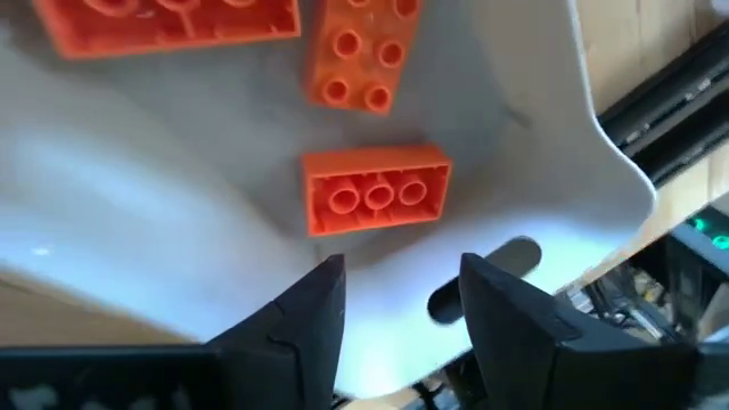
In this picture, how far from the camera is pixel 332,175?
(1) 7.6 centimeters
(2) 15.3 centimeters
2
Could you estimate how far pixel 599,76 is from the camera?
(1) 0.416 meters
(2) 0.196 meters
2
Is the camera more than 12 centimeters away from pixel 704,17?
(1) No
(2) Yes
2
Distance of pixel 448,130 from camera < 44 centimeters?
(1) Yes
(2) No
1
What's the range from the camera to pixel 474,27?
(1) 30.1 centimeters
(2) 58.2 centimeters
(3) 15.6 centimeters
3
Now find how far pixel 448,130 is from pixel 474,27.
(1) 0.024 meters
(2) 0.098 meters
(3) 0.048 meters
3
